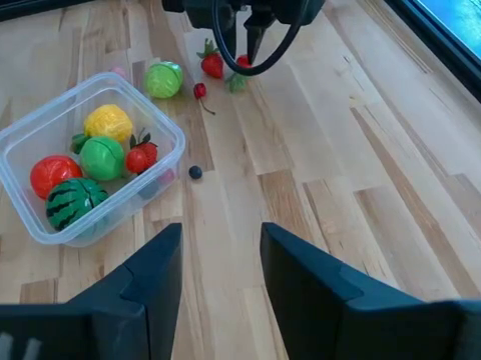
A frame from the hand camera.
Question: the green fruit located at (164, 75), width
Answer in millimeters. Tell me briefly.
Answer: The width across the green fruit located at (164, 75) works out to 54mm.

